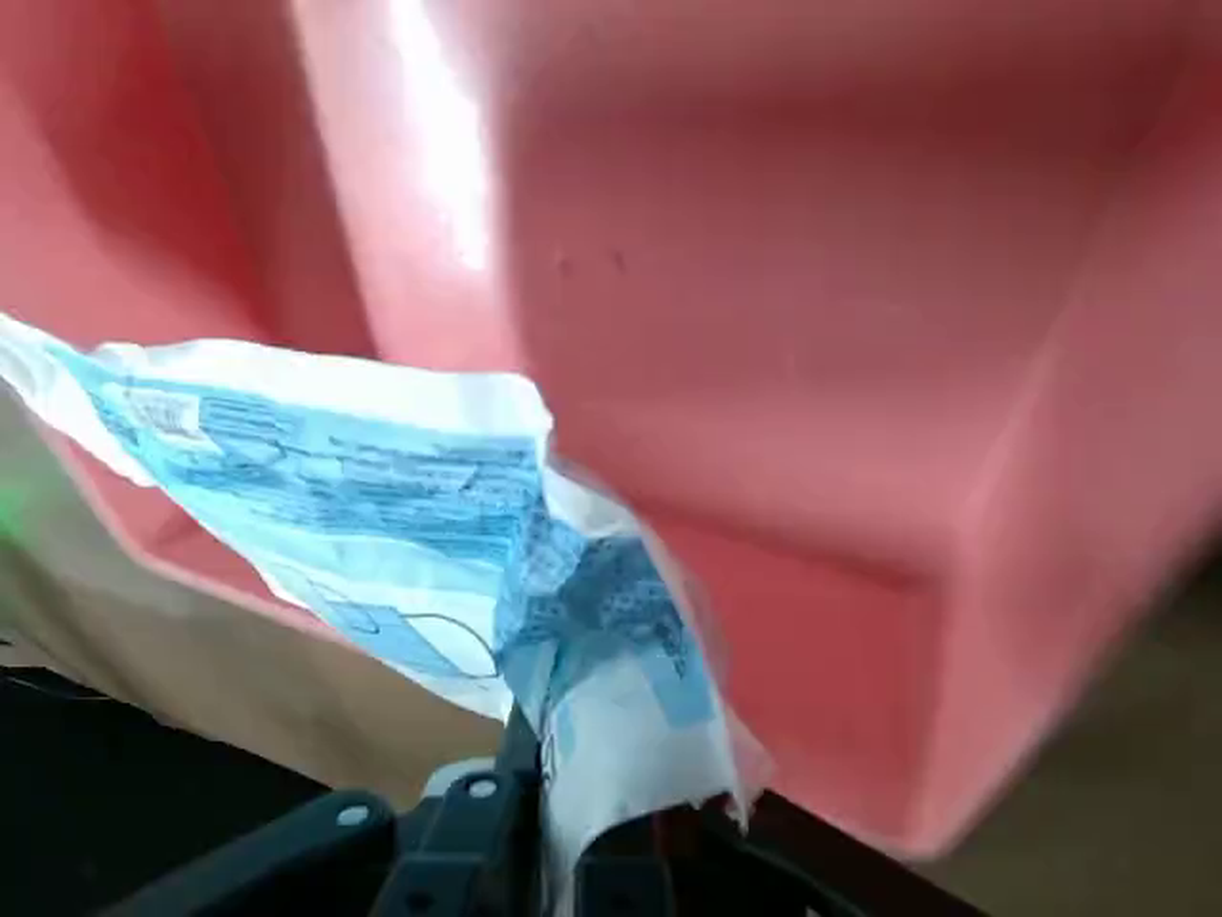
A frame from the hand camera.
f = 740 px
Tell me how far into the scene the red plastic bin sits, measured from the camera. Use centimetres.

22.1

